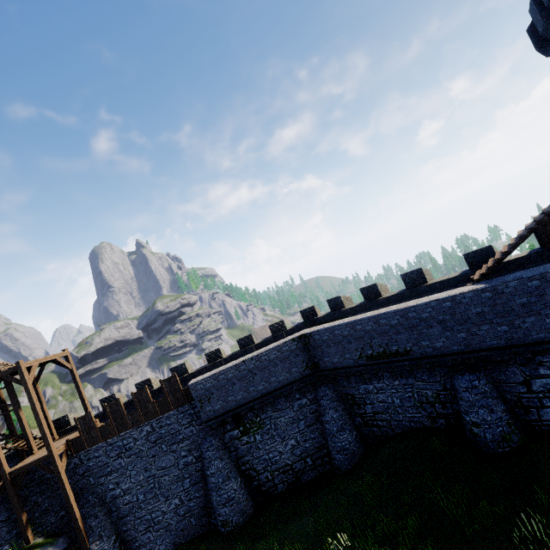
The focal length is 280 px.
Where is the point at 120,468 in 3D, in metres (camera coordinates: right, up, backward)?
(-10.08, -12.66, -17.97)

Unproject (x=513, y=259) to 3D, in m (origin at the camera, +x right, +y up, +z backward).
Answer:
(11.82, 0.79, -13.63)

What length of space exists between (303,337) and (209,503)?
12201 millimetres

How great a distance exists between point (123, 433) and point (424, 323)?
19651 millimetres

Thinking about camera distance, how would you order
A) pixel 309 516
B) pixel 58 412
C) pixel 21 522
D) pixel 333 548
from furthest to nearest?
pixel 58 412, pixel 21 522, pixel 309 516, pixel 333 548

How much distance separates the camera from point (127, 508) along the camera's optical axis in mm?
17812

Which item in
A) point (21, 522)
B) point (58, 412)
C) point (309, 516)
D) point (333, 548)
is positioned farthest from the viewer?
point (58, 412)

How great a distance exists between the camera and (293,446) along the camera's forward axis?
18281 millimetres

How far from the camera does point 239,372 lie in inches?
712

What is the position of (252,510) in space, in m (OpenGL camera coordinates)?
(-1.41, -14.54, -17.02)

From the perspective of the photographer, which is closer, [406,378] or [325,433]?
[406,378]

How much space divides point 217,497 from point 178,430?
4.57 metres

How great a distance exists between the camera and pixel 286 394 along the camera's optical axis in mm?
18141

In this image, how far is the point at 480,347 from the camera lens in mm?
11891

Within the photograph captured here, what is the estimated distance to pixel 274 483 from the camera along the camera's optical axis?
713 inches

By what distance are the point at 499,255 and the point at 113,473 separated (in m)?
25.2

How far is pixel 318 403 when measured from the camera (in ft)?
59.5

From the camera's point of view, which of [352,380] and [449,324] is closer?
[449,324]

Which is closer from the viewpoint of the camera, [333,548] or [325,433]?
[333,548]

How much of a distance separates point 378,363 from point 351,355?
5.21 ft

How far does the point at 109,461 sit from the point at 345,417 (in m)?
15.6

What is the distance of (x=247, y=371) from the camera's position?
18.1m

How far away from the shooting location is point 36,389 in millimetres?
20781
